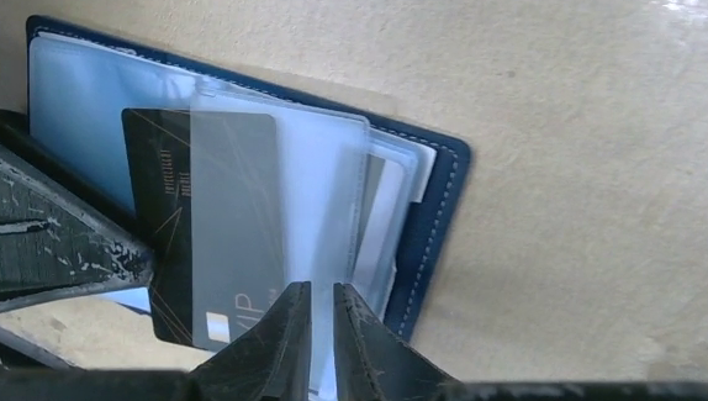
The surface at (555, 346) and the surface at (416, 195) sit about 2.4 inches from each other.
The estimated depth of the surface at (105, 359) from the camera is 9.1 inches.
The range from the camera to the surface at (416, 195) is 6.1 inches.
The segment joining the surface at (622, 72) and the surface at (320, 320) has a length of 4.3 inches.
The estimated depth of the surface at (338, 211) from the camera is 6.2 inches.
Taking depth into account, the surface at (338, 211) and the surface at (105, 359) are 5.7 inches apart.
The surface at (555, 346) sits 6.2 inches from the camera.
